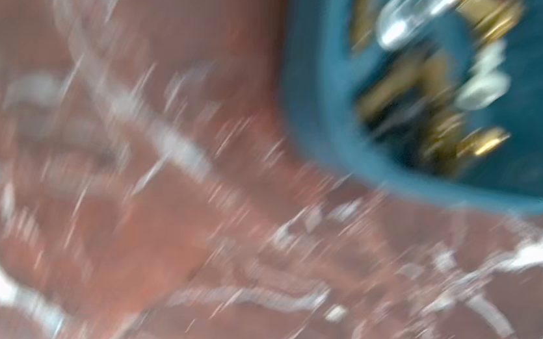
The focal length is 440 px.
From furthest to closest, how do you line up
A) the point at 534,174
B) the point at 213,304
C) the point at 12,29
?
1. the point at 534,174
2. the point at 213,304
3. the point at 12,29

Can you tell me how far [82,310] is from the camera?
19.7cm

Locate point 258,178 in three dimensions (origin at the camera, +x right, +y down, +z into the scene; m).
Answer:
(-0.009, 0.006, 0.244)

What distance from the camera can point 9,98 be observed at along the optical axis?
18.8 centimetres

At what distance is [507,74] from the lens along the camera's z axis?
1.005ft

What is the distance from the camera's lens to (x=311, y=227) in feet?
0.849

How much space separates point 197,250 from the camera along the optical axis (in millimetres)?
226

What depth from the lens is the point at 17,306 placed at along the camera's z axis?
183mm

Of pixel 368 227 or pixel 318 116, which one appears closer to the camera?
pixel 318 116

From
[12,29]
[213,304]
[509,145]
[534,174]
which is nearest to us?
[12,29]

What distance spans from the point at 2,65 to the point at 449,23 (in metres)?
0.252

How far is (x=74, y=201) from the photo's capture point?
19.8cm

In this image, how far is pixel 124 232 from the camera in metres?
0.209

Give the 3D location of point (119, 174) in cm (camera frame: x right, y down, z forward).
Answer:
(-7.6, 0.2, 20.9)

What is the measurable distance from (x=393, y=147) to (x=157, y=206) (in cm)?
14.3

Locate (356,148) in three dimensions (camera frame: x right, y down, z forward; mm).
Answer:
(32, -6, 191)

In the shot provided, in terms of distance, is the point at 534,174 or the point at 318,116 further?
the point at 534,174

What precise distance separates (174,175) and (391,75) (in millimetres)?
130

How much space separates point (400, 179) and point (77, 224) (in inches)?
5.80

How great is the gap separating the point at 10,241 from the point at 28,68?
76 mm

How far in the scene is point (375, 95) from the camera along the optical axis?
26.1 centimetres

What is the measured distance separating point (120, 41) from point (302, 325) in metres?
0.175

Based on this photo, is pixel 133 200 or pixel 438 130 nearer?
pixel 133 200
